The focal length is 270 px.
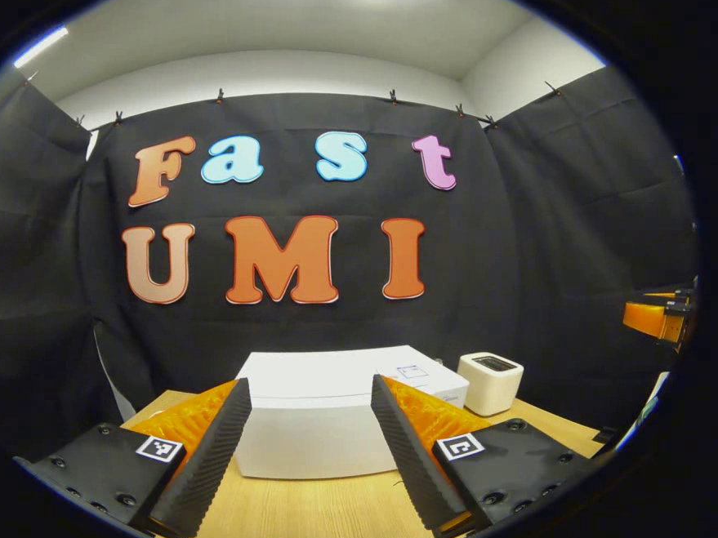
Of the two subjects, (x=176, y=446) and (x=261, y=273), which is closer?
(x=176, y=446)

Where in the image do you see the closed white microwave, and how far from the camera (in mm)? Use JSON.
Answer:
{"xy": [313, 425], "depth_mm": 333}

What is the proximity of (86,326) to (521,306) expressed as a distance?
1.840m

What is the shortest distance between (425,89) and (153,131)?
1.469 meters

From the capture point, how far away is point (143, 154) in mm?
706

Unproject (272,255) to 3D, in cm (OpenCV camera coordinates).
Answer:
(-27.3, -5.0, 79.3)

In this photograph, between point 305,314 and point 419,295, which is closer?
point 305,314

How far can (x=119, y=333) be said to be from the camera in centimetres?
69.5

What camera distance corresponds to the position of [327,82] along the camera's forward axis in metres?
0.968

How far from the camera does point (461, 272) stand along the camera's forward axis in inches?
38.11

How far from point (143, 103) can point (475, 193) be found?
168.1 centimetres

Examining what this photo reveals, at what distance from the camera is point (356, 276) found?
2.824 feet

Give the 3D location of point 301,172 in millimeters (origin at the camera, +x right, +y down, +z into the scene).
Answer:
(-195, -392, 858)

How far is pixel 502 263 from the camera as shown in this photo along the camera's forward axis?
3.297ft

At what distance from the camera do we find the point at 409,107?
102.5 cm

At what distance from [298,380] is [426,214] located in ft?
2.599

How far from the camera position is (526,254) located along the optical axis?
1013 mm

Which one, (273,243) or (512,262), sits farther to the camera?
(512,262)
